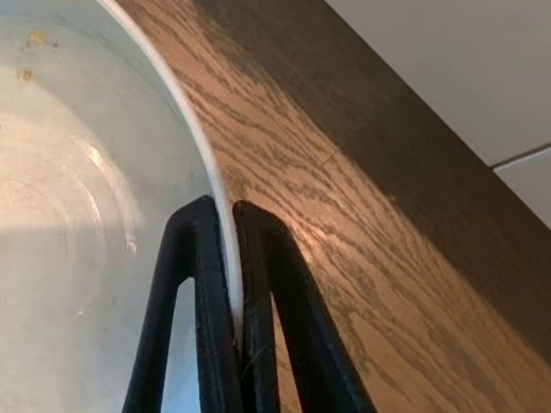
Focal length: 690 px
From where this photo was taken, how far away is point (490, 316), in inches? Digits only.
26.3
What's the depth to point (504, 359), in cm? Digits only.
66.5
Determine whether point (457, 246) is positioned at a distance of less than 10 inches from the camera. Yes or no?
no
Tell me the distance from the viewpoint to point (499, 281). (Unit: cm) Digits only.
67.4
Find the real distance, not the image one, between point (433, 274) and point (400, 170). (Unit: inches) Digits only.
4.0
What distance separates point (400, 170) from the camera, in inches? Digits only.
26.6
